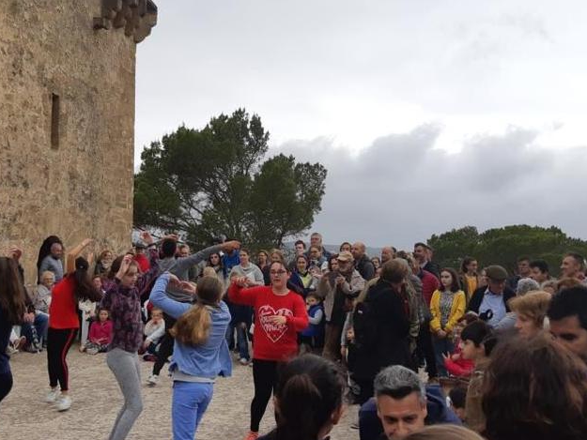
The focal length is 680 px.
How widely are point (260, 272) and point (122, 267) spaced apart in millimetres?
4719

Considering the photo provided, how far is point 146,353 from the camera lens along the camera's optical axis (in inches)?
396

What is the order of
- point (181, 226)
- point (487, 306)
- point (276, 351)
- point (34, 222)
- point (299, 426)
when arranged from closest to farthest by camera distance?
point (299, 426), point (276, 351), point (487, 306), point (34, 222), point (181, 226)

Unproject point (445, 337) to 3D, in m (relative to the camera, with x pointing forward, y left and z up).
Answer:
(7.81, -1.72, -1.33)

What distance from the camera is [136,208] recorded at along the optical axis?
91.1 feet

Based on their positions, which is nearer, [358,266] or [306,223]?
[358,266]

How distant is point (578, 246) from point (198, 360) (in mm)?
27127

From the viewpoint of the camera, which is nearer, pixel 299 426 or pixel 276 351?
pixel 299 426

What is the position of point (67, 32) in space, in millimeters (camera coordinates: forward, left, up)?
(12364, 4164, 3456)

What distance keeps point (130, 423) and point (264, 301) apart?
1418 millimetres

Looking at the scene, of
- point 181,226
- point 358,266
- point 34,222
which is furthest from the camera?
point 181,226

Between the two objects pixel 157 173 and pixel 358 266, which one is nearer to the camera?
pixel 358 266

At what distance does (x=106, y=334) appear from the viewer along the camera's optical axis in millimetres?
10713

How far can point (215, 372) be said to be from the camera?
4.51 metres

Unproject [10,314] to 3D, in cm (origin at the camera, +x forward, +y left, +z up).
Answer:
(415, 175, -59)

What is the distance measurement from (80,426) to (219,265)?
5330 mm

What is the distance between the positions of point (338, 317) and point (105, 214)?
794 cm

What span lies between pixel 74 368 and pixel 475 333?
657 centimetres

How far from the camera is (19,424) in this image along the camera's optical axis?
19.6 feet

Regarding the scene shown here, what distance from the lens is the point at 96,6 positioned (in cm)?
1353

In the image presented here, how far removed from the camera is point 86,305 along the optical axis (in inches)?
447

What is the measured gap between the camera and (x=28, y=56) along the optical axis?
11.1 metres

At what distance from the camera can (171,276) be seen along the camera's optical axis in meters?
5.02
